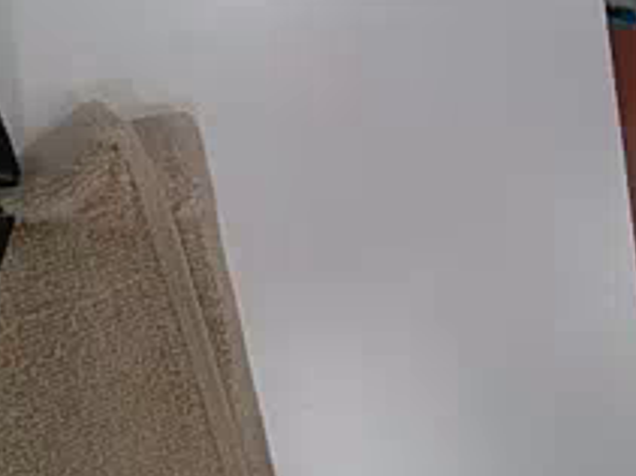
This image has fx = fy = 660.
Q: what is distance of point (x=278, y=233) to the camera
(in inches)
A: 10.5 inches
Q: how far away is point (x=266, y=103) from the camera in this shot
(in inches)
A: 10.2 inches
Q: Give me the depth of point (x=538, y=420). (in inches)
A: 14.8 inches
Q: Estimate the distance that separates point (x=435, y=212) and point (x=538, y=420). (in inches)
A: 5.5 inches
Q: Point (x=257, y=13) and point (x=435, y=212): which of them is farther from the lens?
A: point (x=435, y=212)
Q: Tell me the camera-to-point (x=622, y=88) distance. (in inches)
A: 80.7 inches
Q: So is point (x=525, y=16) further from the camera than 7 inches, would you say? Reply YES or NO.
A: YES
